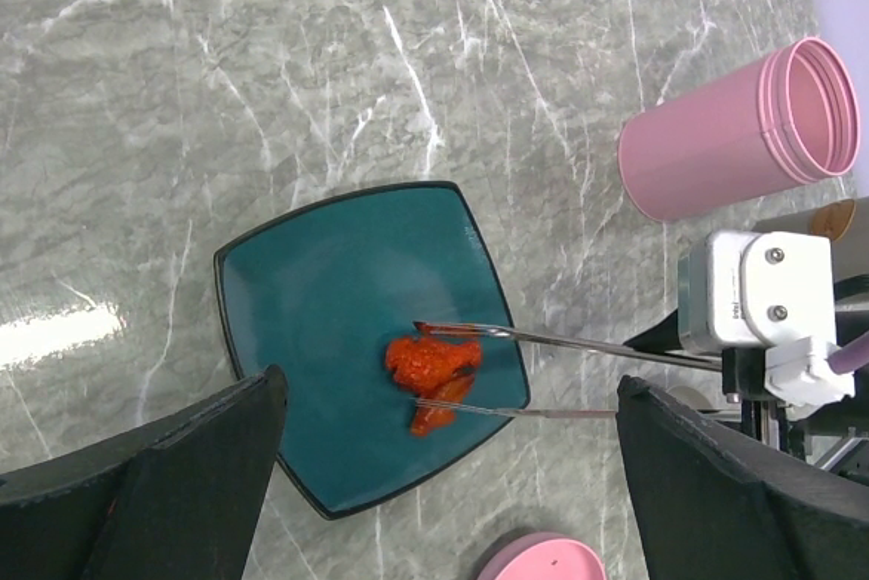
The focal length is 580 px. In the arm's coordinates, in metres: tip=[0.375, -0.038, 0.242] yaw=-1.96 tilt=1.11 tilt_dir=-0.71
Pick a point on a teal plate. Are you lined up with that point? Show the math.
Teal plate: pixel (331, 281)
Spot straight below the gripper: (257, 392)
Error right in the picture ≈ 0.035 m
Error up in the picture ≈ 0.067 m
Picture right, in the arm's axes = (cos(yaw), sin(yaw)) = (cos(-1.96), sin(-1.96)) = (-0.379, -0.925)
Picture up, in the arm's axes = (-sin(yaw), cos(yaw)) = (0.925, -0.379)
Move = error right * picture right + error up * picture up = 0.035 * (-0.379, -0.925) + 0.067 * (0.925, -0.379) = (0.049, -0.058) m
Goal = tip + move = (0.375, -0.038) + (0.049, -0.058) = (0.424, -0.096) m
Length of the move = sqrt(0.049^2 + (-0.058)^2) = 0.076 m
Lined up (within 0.02 m)? 0.076 >= 0.02, so no
